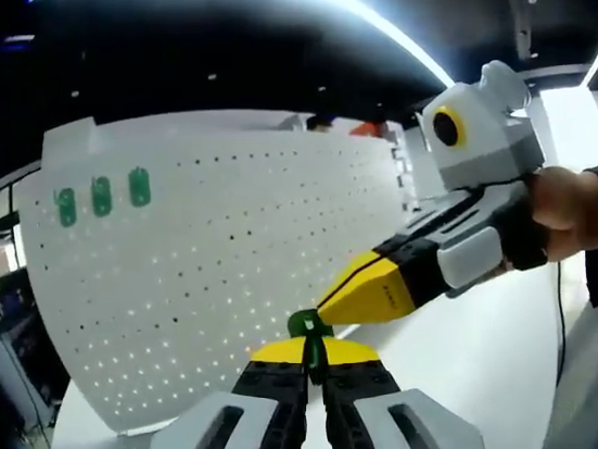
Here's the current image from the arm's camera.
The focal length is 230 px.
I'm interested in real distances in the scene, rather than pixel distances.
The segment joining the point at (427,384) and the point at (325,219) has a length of 29.7 cm.
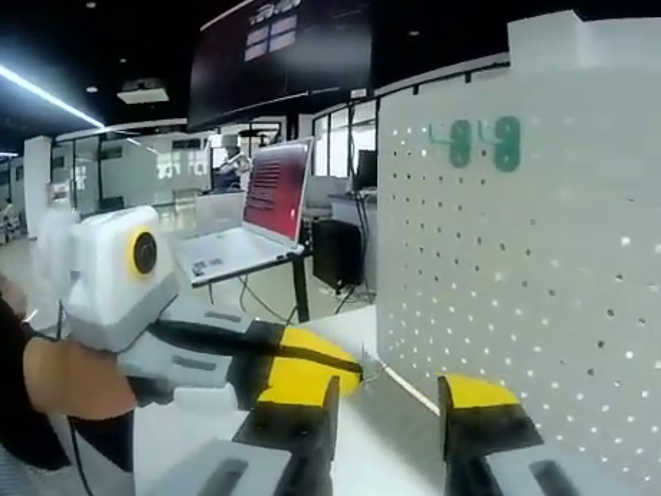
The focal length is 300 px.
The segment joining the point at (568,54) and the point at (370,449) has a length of 289.1 cm.
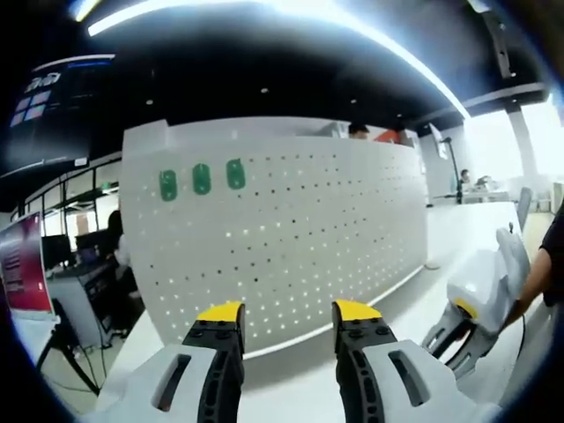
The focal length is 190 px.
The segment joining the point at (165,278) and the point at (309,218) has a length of 24.8 cm.
